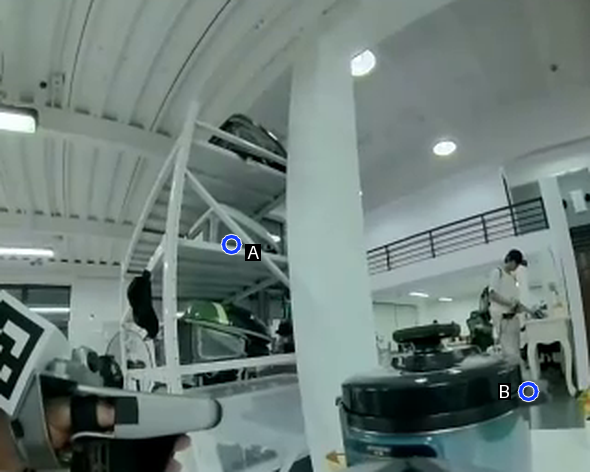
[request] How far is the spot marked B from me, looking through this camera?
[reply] approx. 19.2 centimetres
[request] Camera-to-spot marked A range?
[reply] approx. 125.4 centimetres
